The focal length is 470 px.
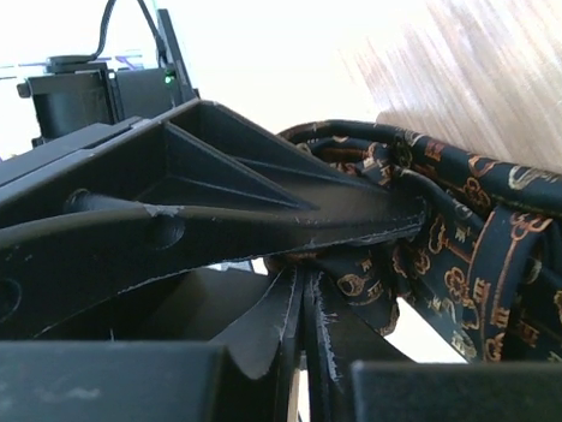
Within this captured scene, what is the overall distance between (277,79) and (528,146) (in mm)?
166

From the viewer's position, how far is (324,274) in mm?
130

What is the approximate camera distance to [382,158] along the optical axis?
0.507 feet

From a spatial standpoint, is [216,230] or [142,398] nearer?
[142,398]

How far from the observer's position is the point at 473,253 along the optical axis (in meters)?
0.114

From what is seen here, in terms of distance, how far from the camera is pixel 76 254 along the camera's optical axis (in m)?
0.091

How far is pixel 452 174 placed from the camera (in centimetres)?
12.6

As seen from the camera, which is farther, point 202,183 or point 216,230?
point 202,183

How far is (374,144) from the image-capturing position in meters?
0.159

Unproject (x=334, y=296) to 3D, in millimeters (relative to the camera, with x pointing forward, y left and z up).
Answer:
(112, -13, -21)

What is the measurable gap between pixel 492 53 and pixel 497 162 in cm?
2.6

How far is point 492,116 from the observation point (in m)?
0.112

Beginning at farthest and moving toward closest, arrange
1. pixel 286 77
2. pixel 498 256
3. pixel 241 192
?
pixel 286 77 → pixel 241 192 → pixel 498 256

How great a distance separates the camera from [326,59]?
0.191m

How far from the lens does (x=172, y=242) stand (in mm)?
104

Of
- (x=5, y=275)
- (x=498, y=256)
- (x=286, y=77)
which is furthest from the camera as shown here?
(x=286, y=77)

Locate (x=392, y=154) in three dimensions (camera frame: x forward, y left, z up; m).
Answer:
(0.154, -0.037, 0.019)

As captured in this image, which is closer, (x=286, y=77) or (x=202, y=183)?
(x=202, y=183)

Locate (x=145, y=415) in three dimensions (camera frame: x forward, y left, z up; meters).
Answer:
(0.032, 0.009, -0.014)

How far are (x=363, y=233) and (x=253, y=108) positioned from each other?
0.185 m

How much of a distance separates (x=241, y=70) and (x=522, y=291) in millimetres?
246

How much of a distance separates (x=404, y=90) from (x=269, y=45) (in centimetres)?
12.6

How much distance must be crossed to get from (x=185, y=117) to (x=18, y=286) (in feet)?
0.253
